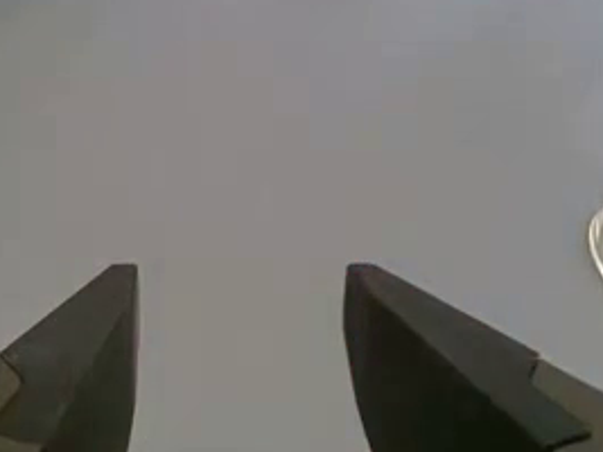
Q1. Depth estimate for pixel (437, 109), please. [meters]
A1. Estimated at 0.323 m.

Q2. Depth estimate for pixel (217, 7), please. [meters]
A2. Estimated at 0.325 m.

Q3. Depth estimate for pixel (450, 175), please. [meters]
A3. Estimated at 0.301 m.

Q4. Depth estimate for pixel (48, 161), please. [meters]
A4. Estimated at 0.247 m.

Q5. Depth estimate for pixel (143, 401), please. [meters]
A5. Estimated at 0.209 m.

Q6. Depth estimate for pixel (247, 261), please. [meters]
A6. Estimated at 0.248 m.

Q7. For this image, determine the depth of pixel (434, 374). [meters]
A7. I'd say 0.081 m.

